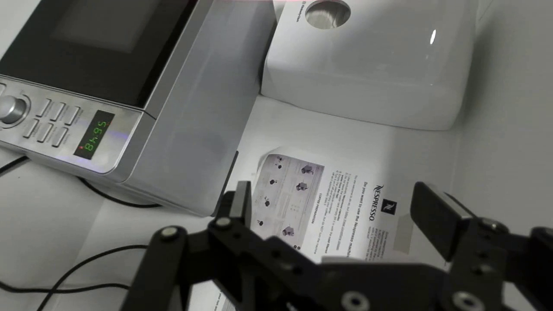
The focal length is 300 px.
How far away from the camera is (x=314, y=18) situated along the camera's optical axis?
0.562m

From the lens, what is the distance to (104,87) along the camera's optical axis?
0.339m

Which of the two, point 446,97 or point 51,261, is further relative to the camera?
point 51,261

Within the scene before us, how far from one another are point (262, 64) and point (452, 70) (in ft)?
1.136

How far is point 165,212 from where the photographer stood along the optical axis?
2.001 ft

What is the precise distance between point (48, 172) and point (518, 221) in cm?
66.9

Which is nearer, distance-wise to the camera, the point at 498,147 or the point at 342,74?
the point at 498,147

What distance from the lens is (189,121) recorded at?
0.407 metres

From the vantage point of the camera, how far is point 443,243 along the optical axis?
5.27 inches

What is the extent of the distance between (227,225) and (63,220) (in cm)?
58.4

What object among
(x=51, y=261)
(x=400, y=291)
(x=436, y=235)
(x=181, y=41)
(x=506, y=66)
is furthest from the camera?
(x=51, y=261)

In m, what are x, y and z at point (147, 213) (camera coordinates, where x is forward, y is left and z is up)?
(0.615, 0.258, -0.122)

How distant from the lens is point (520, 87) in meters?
0.395

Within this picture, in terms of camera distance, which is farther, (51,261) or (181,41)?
(51,261)

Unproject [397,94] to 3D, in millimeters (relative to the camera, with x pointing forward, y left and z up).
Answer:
(509, -215, 104)

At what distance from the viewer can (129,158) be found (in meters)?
0.313

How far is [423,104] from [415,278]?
0.501 m

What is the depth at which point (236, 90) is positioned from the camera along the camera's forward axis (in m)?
0.527

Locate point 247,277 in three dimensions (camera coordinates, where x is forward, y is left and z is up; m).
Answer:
(0.095, 0.008, -0.039)

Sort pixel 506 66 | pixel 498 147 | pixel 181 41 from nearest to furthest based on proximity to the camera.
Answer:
pixel 181 41 → pixel 498 147 → pixel 506 66

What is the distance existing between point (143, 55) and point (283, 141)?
0.334 m

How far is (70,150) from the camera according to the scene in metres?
0.316

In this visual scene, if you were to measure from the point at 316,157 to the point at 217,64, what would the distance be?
0.889 ft
